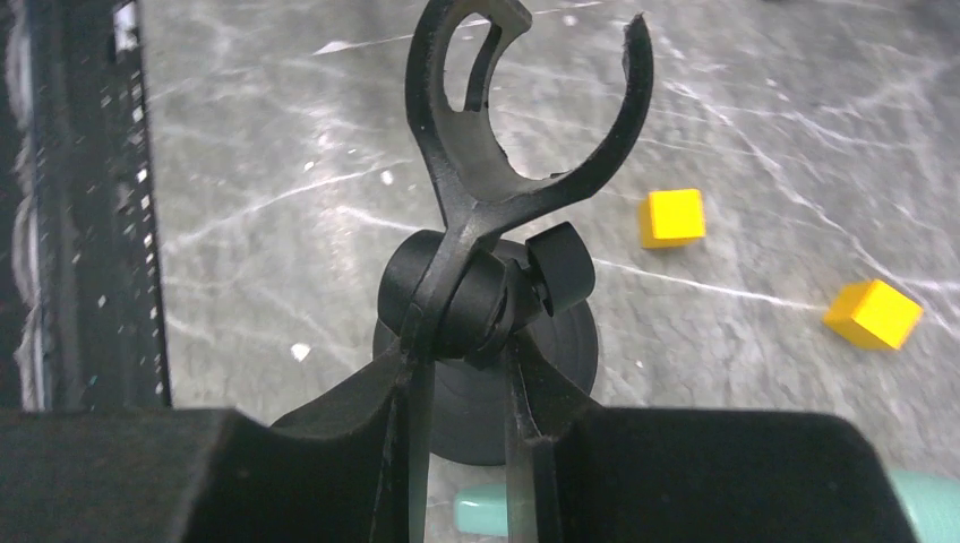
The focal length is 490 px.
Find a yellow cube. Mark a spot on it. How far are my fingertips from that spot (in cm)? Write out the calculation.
Where the fingertips would meet: pixel (469, 331), depth ≈ 14.9 cm
Yellow cube: pixel (871, 316), depth ≈ 23.7 cm
Ahead = object depth - fingertip depth = 23.7 - 14.9 = 8.8 cm
Right of the fingertips ≈ 19.2 cm
Down from the fingertips ≈ 0.4 cm
Distance = √(ahead² + right² + down²) = √(8.8² + 19.2² + 0.4²) = 21.1 cm
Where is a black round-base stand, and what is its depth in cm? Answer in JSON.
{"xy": [468, 436], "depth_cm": 24.3}
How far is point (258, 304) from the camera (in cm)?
26.9
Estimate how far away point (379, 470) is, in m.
0.074
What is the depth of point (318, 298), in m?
0.269
